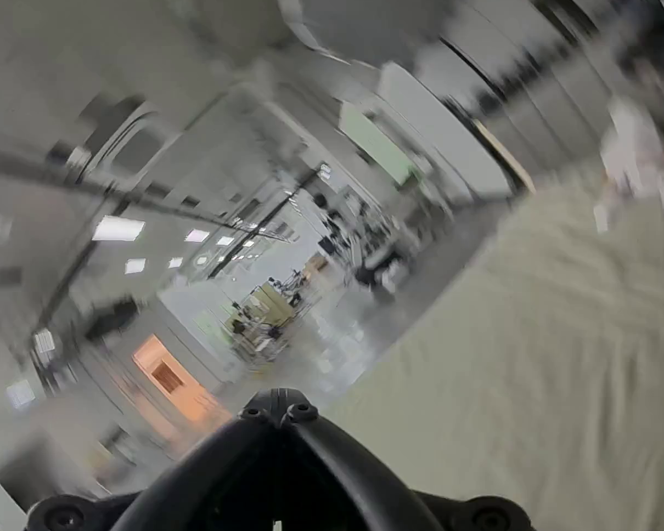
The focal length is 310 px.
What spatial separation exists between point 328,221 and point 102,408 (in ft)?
21.670

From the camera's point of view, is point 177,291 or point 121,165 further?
point 177,291

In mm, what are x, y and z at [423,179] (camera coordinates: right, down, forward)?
(1397, -1255, 4441)

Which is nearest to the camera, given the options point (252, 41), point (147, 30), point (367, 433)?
point (367, 433)

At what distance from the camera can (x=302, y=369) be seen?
392.7cm

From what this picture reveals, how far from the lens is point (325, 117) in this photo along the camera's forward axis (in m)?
5.930

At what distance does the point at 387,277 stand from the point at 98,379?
269.63 inches

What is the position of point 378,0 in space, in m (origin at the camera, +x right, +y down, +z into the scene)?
(0.251, -1.093, 0.986)

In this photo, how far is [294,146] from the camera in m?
7.330

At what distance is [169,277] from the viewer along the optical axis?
7.034 metres

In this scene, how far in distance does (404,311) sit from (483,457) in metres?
2.439

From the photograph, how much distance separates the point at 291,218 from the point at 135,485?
7.553 m

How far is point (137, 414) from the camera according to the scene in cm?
572.8

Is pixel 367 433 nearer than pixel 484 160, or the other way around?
pixel 367 433

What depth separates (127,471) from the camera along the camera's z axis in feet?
3.747

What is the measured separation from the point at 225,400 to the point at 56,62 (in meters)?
6.963

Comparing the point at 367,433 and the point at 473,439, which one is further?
the point at 367,433

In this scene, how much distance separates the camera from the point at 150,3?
2.765m

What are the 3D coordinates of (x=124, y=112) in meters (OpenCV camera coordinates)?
(-2.106, -1.631, 2.482)

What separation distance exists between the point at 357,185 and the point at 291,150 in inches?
98.47

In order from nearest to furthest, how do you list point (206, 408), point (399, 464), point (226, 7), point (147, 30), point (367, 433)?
point (399, 464)
point (367, 433)
point (147, 30)
point (226, 7)
point (206, 408)

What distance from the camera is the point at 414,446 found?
2.081 ft

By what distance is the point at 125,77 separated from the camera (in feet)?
11.639
